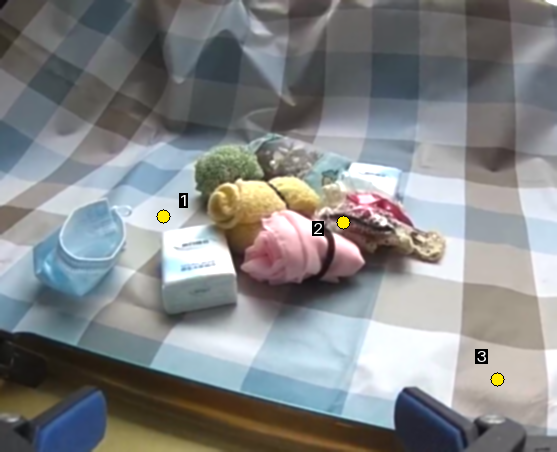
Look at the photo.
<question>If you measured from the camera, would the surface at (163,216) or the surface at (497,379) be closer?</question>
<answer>surface at (497,379)</answer>
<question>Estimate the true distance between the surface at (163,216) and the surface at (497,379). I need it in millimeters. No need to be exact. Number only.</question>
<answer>333</answer>
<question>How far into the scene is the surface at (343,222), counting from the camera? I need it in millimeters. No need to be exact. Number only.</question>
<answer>376</answer>
